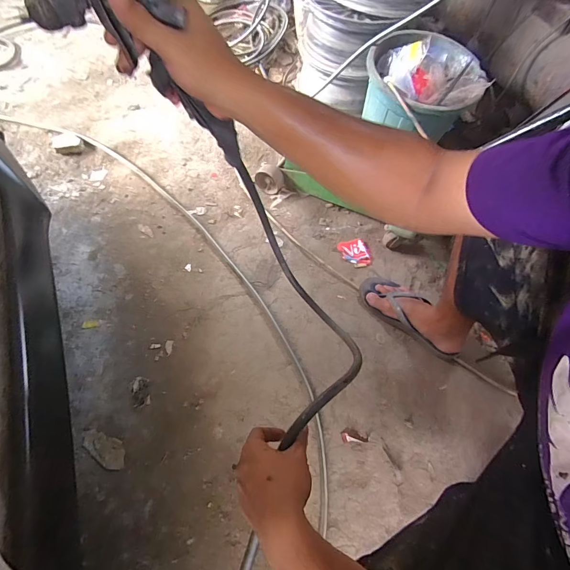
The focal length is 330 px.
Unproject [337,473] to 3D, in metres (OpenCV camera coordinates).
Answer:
(0.108, 0.386, 0.685)

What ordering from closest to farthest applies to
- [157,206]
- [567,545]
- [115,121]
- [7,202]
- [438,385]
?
[567,545], [7,202], [438,385], [157,206], [115,121]

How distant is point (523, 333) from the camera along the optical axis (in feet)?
1.542

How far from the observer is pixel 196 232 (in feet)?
3.340

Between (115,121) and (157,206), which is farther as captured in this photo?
(115,121)

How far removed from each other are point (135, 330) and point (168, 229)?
1.092 ft

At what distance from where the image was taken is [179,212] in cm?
105.4

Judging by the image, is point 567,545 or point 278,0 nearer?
point 567,545

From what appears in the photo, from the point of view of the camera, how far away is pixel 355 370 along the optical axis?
497 mm

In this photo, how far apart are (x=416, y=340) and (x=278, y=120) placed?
68.1 cm

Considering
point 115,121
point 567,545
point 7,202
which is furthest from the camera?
point 115,121

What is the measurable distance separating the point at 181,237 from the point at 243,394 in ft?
1.666

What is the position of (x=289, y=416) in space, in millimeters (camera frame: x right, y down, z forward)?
(9, 290, 737)

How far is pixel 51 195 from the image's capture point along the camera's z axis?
3.519 feet

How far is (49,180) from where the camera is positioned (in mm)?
1118

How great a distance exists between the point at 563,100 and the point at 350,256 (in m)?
0.694

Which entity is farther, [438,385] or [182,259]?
[182,259]

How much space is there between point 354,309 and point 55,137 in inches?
46.79

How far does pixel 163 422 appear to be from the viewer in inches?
28.85

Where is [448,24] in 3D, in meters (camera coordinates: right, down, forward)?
(0.643, -1.026, 1.314)

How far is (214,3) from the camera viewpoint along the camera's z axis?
5.776 ft

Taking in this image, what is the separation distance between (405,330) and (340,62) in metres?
0.918

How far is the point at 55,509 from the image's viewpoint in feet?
2.073
